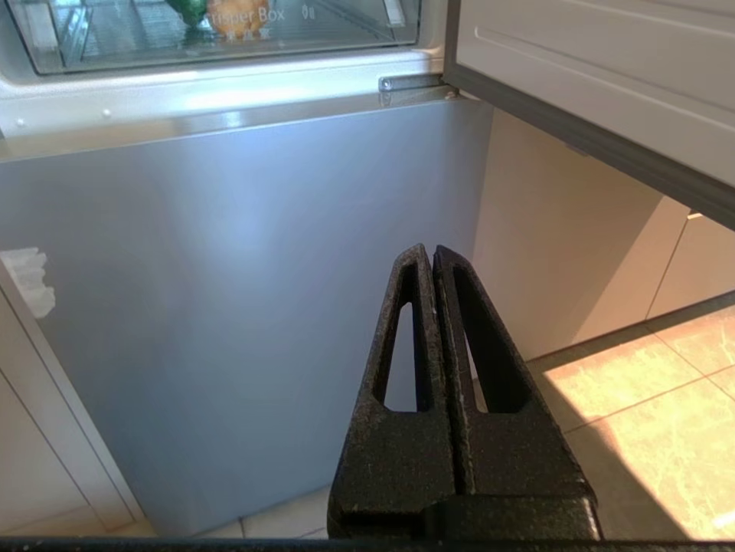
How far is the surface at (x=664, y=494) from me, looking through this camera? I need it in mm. around 1029 mm
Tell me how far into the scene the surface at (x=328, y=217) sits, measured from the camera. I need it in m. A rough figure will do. around 0.67 m
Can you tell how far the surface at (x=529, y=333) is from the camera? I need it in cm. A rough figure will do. around 117 cm
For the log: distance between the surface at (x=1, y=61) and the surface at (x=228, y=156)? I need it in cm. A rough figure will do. around 24 cm
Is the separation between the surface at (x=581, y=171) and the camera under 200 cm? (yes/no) yes
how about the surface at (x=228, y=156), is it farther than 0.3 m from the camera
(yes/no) yes
